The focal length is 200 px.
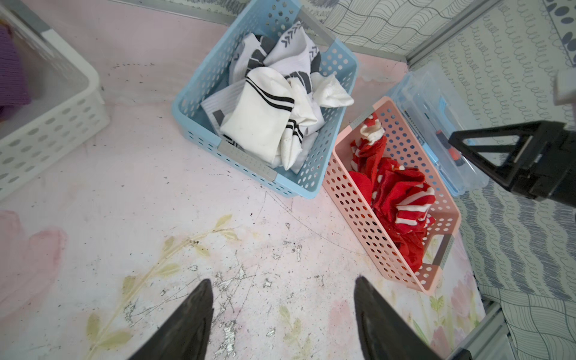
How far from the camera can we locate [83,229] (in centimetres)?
23.4

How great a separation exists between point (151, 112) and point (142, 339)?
27.1cm

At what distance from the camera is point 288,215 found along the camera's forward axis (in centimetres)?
34.9

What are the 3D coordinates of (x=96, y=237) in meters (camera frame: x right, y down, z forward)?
(-0.221, 0.068, 0.238)

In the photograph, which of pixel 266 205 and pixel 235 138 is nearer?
pixel 235 138

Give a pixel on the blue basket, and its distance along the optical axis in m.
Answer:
(245, 162), 0.247 m

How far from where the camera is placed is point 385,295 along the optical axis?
0.402m

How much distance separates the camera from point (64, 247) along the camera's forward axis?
0.736 ft

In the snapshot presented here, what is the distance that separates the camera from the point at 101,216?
0.244m

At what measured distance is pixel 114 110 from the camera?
27.3cm

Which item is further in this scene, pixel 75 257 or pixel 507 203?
pixel 507 203

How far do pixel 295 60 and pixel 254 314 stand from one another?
1.201 ft

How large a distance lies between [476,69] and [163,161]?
78.6cm

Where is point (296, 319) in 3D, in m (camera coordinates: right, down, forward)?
(0.020, 0.212, 0.317)

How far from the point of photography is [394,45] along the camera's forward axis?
1.997 ft

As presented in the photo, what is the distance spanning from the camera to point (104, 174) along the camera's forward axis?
0.254 meters

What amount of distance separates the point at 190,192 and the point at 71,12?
28.3cm

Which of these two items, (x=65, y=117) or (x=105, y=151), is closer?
(x=65, y=117)
